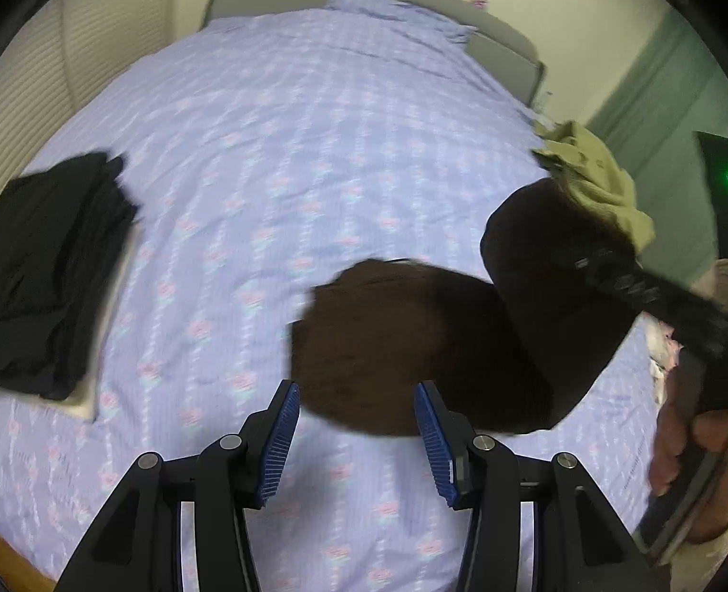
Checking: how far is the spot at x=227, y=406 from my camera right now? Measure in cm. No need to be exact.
Approx. 24 cm.

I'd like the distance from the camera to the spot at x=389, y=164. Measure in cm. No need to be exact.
Approx. 44 cm.

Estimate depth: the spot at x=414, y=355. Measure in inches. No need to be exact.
Approx. 11 in.

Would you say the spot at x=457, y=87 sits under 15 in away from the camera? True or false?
False.

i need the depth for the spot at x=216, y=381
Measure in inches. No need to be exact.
Approx. 10 in.

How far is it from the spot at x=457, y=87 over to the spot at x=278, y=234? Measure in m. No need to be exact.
Approx. 0.97 m.

